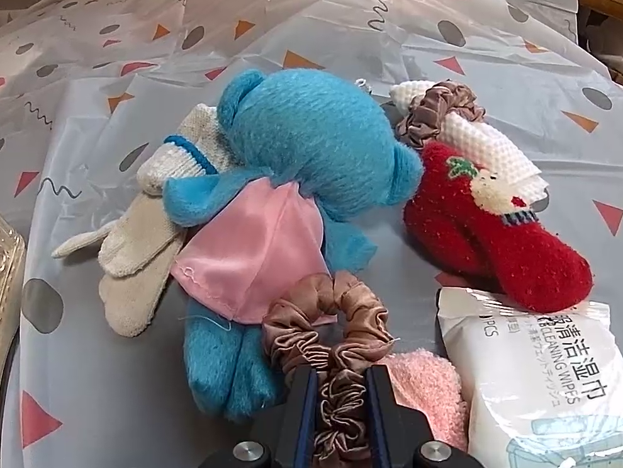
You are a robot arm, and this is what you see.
the pink dress at column 259, row 246 maximum length (cm) = 5.8
the blue plush bear at column 308, row 130 ↔ the red sock at column 465, row 215 distance (cm) = 7.3
